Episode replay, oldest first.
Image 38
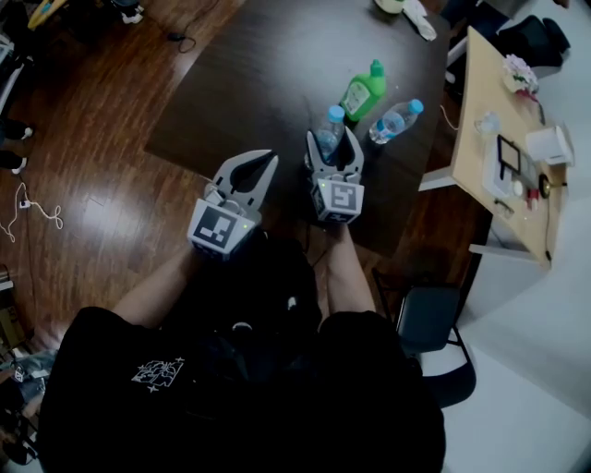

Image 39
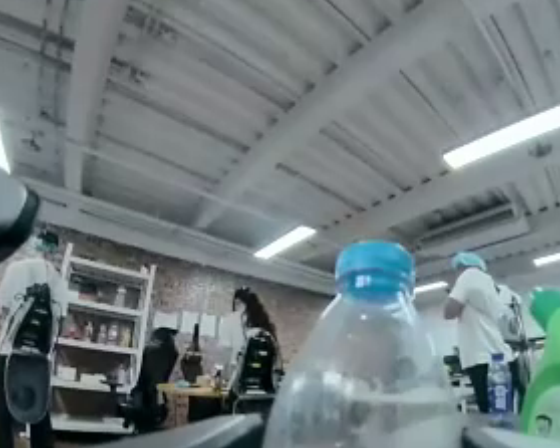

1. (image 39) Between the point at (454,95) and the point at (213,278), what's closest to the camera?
The closer one is the point at (454,95).
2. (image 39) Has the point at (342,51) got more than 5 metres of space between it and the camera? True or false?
false
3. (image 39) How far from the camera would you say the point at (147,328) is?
The point at (147,328) sits about 4.00 metres away.
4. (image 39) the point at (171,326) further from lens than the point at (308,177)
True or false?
true
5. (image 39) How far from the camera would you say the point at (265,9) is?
Its depth is about 1.96 metres.
